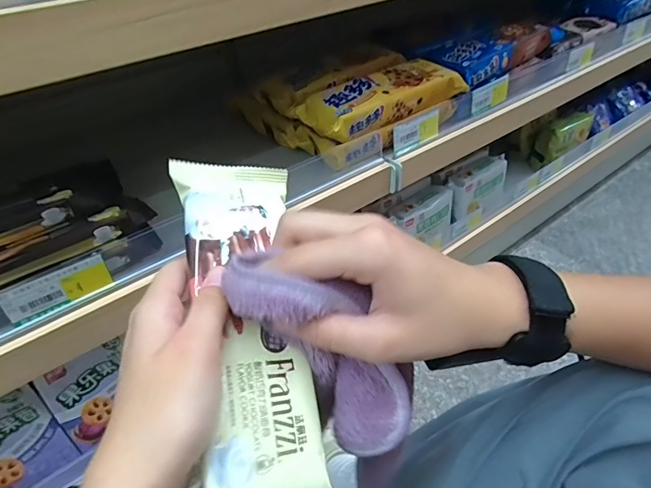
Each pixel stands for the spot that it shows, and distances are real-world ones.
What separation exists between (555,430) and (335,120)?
343mm

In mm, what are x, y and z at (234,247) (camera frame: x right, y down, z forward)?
(-55, 2, 258)

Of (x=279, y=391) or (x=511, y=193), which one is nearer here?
(x=279, y=391)

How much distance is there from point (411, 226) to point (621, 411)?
17.78 inches

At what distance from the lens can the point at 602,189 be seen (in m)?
1.164

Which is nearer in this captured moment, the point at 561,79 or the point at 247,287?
the point at 247,287

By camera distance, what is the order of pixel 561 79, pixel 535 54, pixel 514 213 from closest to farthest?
1. pixel 535 54
2. pixel 561 79
3. pixel 514 213

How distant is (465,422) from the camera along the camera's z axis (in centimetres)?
40.1

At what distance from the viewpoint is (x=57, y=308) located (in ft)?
1.185

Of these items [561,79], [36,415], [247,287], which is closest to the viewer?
[247,287]

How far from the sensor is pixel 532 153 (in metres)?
0.939

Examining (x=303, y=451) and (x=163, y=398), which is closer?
(x=163, y=398)

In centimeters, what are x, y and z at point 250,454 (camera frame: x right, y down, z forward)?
(-3.6, 10.2, 20.9)

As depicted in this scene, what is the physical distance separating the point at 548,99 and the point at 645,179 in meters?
0.604

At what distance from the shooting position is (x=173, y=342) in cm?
19.9

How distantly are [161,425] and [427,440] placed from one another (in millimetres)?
326

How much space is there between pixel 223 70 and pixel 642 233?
1.009 metres

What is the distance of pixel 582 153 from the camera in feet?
3.144

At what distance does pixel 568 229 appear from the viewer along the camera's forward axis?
104.9 centimetres

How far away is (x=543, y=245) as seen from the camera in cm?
102.2

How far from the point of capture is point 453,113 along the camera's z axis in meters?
0.589

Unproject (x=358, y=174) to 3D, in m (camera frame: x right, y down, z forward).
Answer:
(0.042, -0.087, 0.546)

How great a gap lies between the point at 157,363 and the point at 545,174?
34.85 inches
